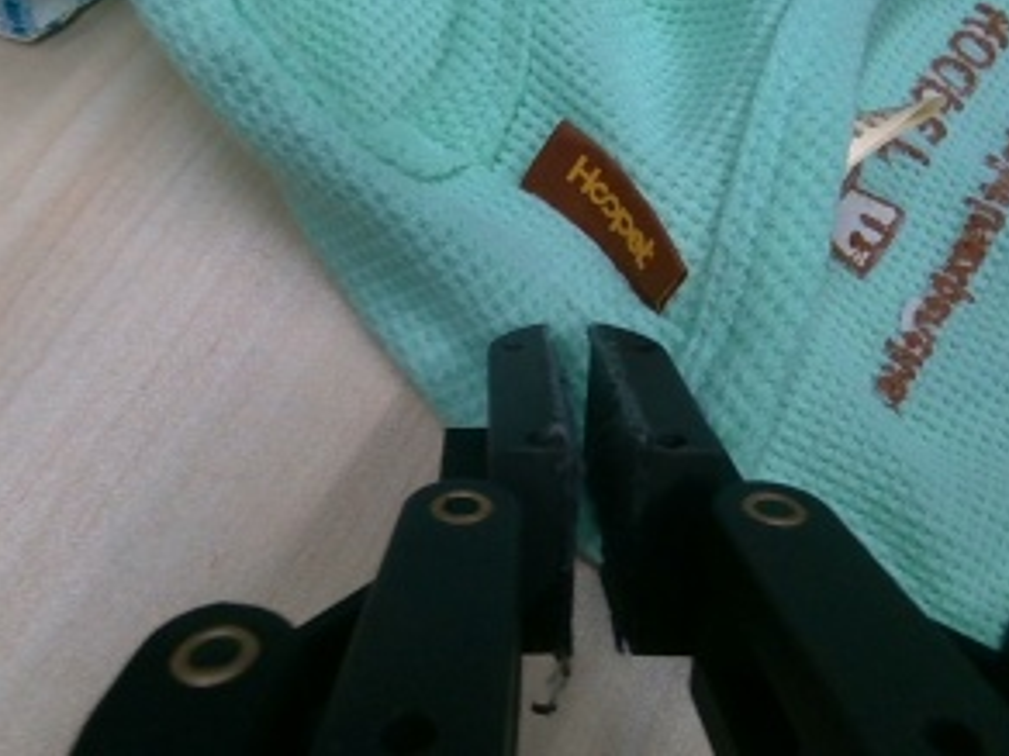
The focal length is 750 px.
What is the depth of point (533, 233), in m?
0.100
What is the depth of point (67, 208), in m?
0.119
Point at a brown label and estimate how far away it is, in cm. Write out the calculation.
Position in the image: (606, 236)
Endpoints: (541, 148), (682, 281)
Apparent size = √((682 − 541)² + (281 − 148)²) = 194 px
Real size ≈ 2.7 cm
Depth = focal length × real size / apparent size = 750 × 2.7 / 194 = 10.4 cm
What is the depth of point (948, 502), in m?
0.103
